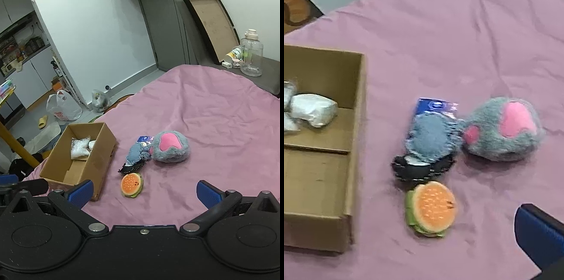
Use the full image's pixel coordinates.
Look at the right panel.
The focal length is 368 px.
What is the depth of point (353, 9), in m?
0.573
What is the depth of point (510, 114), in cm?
38.5
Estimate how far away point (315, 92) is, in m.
0.423
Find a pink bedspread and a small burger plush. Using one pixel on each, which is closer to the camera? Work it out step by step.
Pink bedspread: pixel (548, 67), depth ≈ 54.6 cm
Small burger plush: pixel (432, 210), depth ≈ 35.4 cm
Comparison: 35.4 < 54.6
Closer to the camera: small burger plush
